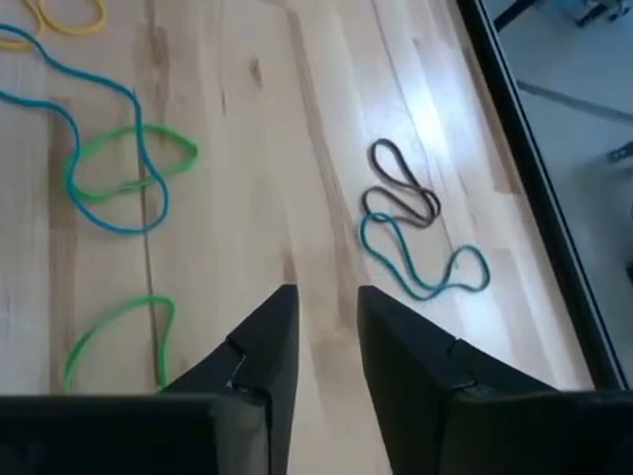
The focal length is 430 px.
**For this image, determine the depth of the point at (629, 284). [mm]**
Depth: 2252 millimetres.

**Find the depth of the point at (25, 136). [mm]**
I'd say 207 millimetres.

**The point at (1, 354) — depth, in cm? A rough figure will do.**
It's about 17 centimetres away.

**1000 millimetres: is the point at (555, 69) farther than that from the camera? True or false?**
True

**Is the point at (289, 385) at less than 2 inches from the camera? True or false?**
False

